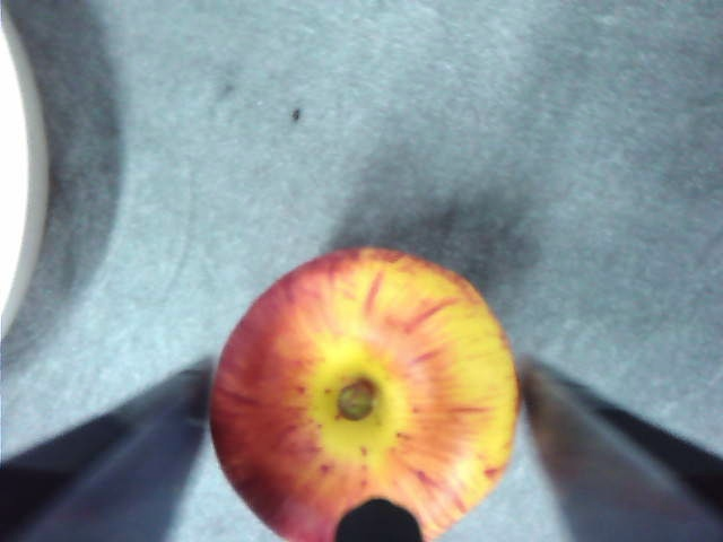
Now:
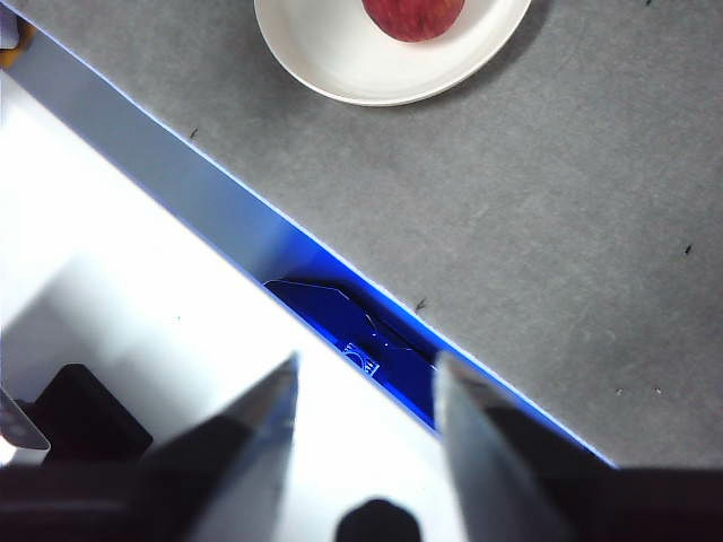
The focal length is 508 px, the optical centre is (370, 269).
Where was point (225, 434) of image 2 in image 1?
on the gripper
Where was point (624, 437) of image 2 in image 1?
out of view
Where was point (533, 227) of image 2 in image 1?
out of view
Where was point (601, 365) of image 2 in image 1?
out of view
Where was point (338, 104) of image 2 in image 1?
out of view
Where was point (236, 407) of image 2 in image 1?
on the gripper
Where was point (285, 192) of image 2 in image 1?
out of view
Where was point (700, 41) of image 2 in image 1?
[402, 190]
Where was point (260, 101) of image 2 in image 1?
out of view
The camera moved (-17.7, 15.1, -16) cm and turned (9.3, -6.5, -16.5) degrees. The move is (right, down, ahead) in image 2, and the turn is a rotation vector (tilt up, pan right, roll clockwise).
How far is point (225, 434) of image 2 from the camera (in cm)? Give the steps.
In image 1: it moves with the camera, so can't triangulate
Estimated depth ≈ 8.9 cm
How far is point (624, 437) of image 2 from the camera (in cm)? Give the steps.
In image 1: out of view, so can't triangulate
Estimated depth ≈ 29.7 cm
